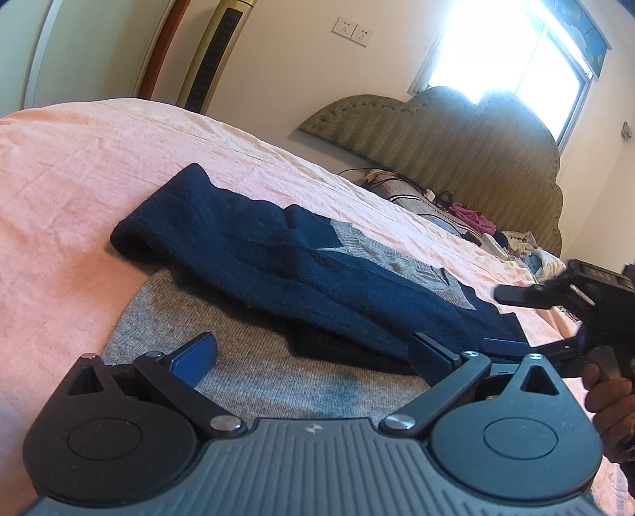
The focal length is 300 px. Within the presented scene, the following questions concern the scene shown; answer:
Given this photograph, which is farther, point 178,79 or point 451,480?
point 178,79

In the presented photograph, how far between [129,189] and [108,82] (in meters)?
1.030

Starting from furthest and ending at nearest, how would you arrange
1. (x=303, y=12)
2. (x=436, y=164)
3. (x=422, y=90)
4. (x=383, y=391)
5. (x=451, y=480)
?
1. (x=436, y=164)
2. (x=422, y=90)
3. (x=303, y=12)
4. (x=383, y=391)
5. (x=451, y=480)

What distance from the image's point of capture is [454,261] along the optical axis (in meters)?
0.482

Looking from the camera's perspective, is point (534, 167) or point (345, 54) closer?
point (345, 54)

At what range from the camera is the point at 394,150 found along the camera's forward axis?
1.274 meters

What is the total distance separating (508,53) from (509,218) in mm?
991

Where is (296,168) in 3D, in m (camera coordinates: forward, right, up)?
(0.510, -0.028, 0.171)

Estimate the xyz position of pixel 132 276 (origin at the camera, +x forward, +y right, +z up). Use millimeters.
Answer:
(152, -105, -7)

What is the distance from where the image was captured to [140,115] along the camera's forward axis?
40.1cm

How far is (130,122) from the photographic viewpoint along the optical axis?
34.7cm

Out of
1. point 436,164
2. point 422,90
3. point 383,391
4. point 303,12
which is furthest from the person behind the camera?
point 436,164

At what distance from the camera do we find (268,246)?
220 millimetres

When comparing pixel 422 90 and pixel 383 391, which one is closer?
pixel 383 391

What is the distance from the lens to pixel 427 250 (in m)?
0.457

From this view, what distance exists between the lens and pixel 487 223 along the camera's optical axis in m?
1.354

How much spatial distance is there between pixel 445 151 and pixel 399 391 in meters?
1.412

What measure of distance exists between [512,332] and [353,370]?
28.5cm

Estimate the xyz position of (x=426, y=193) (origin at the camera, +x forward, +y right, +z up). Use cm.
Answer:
(119.0, 49.2, 30.4)

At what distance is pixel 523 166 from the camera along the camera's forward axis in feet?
4.349

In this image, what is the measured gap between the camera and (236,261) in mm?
185

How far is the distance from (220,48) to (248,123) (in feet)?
1.279

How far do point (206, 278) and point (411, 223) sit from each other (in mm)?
498
